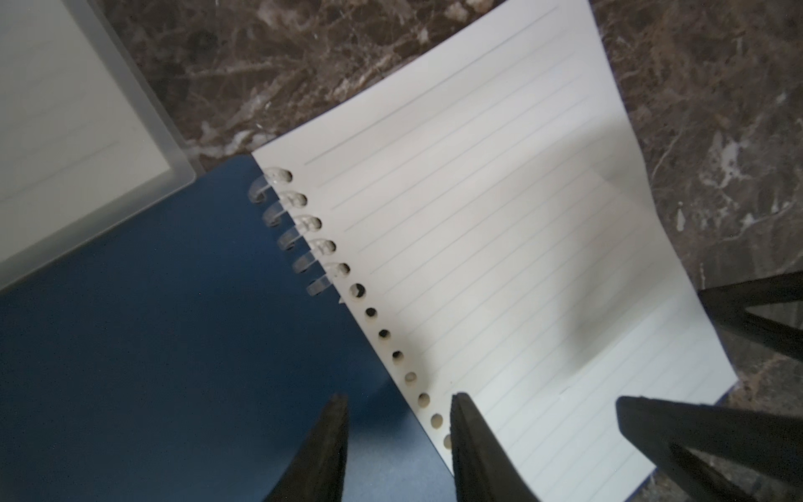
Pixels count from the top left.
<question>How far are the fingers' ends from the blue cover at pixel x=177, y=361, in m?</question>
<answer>roughly 0.081 m</answer>
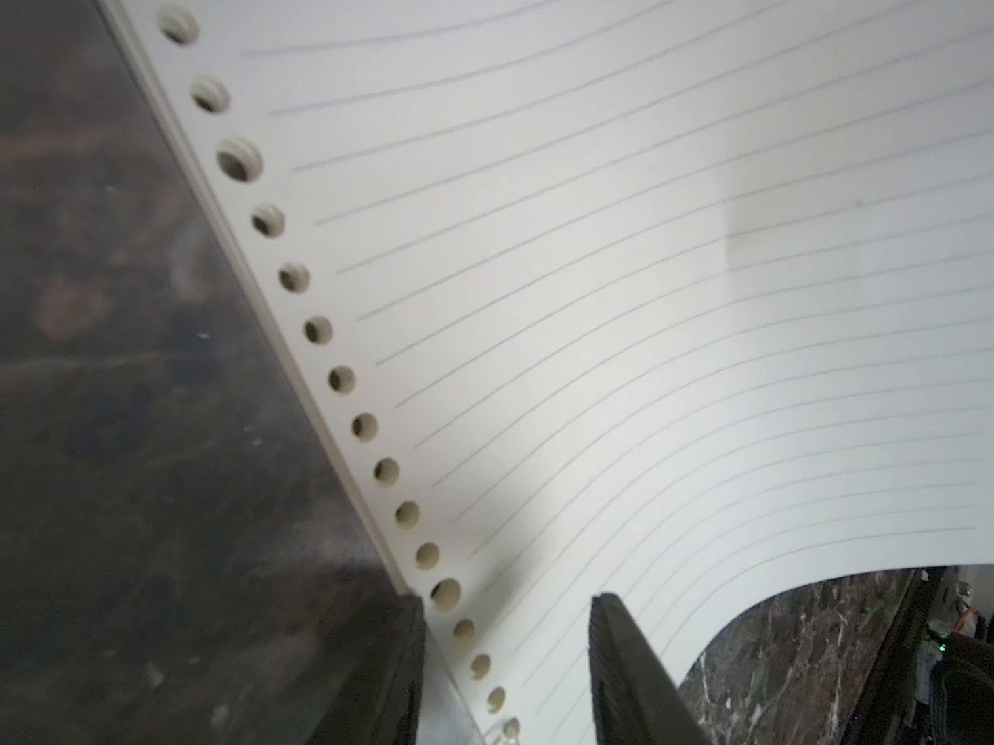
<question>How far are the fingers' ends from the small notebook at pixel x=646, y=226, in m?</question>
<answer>roughly 0.093 m</answer>
